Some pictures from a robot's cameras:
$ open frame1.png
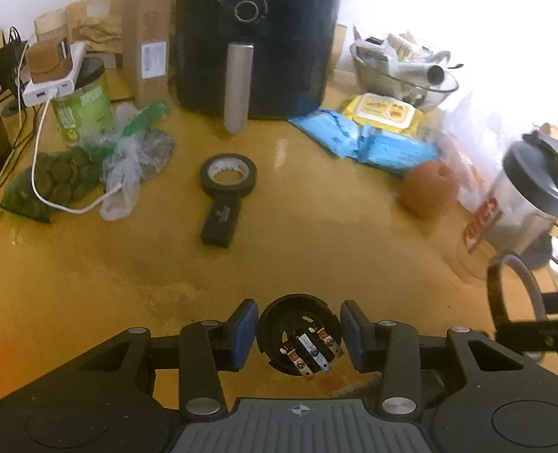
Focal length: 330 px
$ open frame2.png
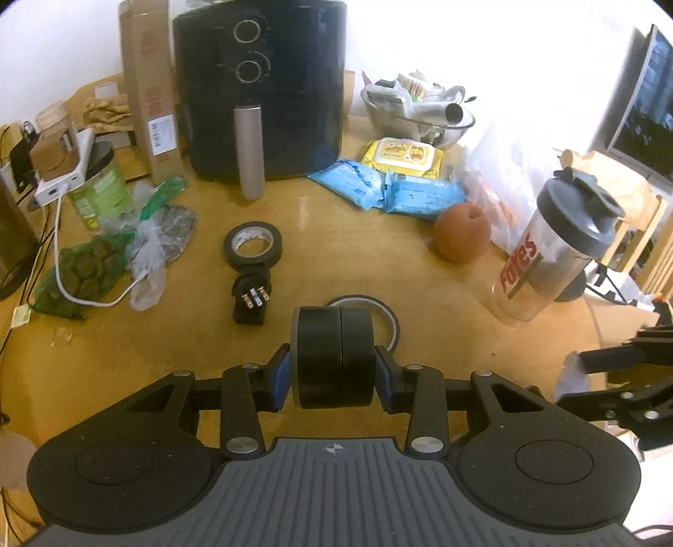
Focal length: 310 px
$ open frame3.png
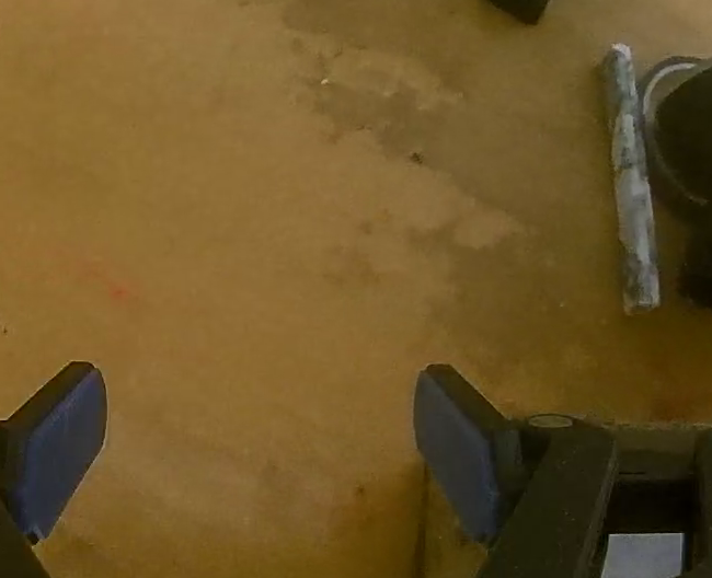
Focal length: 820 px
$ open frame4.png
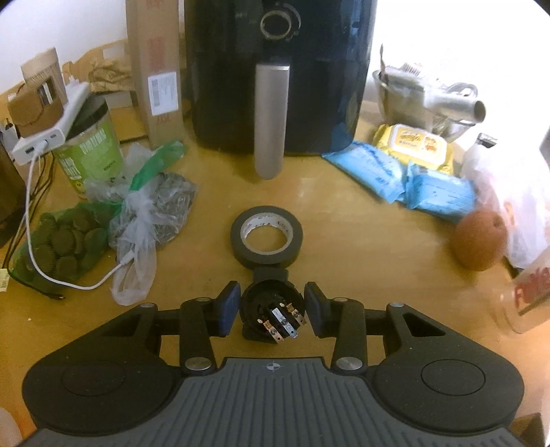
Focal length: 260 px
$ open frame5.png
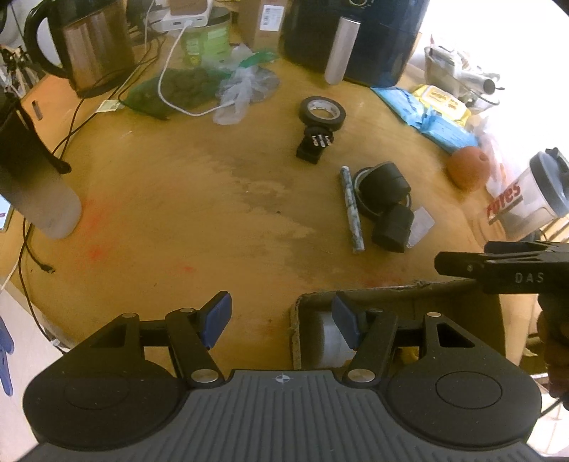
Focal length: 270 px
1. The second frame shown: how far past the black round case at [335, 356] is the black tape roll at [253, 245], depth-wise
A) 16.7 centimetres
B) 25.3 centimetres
B
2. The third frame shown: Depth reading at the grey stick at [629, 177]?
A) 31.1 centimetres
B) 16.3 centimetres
A
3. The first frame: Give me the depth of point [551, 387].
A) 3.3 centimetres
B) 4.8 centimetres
B
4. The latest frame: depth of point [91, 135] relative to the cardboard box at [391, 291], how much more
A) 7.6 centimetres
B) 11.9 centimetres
B
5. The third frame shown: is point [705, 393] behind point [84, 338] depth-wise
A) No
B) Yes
B
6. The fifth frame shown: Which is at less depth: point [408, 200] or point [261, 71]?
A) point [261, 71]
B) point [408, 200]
B
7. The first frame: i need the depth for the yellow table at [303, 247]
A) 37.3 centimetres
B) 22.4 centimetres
A
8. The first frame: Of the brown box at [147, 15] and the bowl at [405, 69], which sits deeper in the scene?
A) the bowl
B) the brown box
A
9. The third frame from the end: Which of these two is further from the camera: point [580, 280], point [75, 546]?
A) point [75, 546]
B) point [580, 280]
B
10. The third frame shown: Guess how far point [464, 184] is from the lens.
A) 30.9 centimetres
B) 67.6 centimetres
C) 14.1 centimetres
A
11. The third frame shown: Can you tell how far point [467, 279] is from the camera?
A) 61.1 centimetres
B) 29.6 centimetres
B
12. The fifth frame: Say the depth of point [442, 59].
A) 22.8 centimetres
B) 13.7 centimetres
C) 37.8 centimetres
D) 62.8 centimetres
C
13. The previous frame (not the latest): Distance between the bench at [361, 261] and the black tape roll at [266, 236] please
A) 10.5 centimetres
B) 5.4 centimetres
A
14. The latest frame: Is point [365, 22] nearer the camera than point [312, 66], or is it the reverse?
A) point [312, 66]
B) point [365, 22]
B
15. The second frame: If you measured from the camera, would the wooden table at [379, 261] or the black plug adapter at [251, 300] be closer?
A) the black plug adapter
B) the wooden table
A
